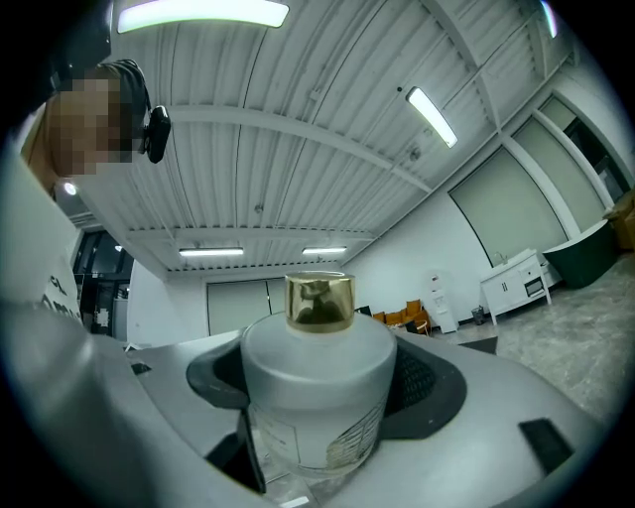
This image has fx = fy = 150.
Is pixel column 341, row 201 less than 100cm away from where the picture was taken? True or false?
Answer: false
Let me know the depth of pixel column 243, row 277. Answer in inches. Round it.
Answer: 162in
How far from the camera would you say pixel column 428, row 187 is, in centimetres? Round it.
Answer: 248cm
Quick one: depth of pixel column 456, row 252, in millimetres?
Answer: 2400mm
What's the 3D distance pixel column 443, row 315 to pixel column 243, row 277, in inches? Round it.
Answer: 199in
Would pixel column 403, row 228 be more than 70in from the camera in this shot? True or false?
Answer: true
